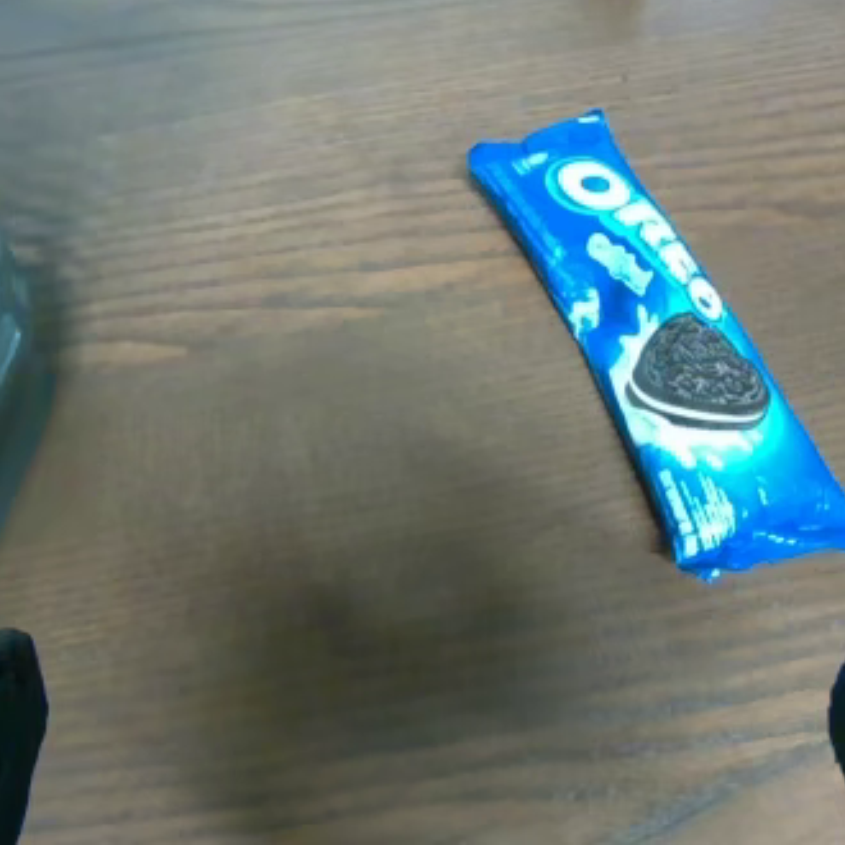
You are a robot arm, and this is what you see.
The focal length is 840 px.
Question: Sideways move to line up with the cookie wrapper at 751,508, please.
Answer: Just about 9.4 cm to the right.

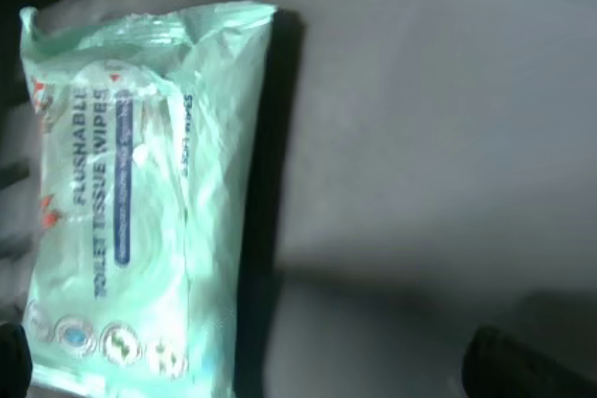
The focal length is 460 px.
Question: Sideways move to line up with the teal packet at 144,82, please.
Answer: Just about 2.4 cm to the left.

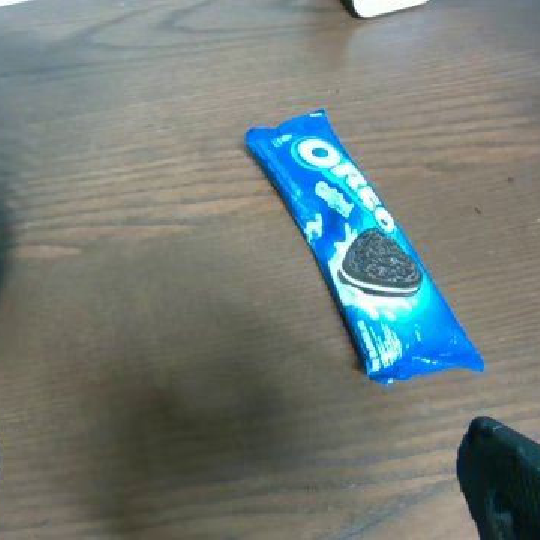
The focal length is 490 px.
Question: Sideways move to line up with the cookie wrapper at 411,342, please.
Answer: Just about 9.4 cm to the right.

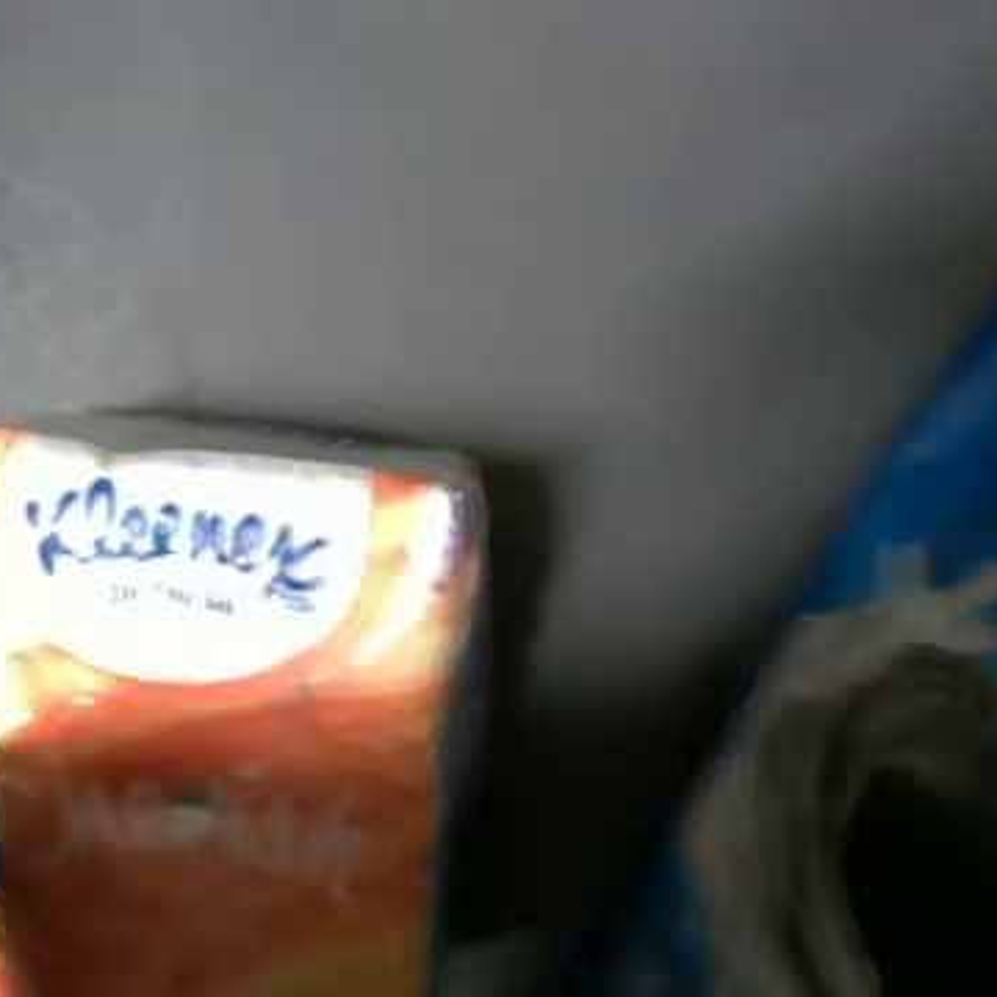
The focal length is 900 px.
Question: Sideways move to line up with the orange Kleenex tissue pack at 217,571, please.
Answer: Just about 1.7 cm to the left.

